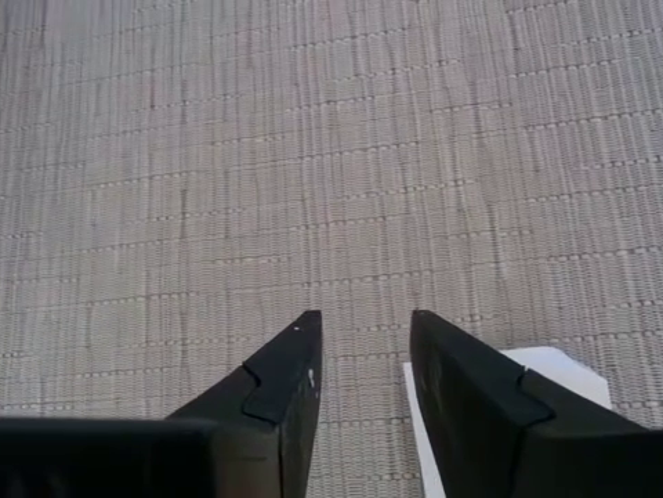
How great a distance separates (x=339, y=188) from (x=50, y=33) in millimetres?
176

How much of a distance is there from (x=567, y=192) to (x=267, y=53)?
145 millimetres

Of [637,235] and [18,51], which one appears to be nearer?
[637,235]

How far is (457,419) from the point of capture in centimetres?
7.8

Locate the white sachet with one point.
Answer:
(550, 374)

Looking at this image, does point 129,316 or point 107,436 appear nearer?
point 107,436

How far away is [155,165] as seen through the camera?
0.666ft

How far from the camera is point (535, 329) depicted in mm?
172

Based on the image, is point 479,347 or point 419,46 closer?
point 479,347

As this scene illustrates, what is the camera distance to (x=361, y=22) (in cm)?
20.7

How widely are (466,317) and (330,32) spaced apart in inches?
5.56

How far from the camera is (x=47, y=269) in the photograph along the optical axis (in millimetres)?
198

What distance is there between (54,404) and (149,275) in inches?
2.66

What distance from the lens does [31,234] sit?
0.202m

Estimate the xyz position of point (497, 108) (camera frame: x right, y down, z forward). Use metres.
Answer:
(0.070, -0.059, 0.192)

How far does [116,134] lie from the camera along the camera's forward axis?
0.685ft

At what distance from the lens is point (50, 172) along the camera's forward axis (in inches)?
8.20

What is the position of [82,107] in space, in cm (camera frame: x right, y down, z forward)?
(-12.3, -7.0, 21.4)
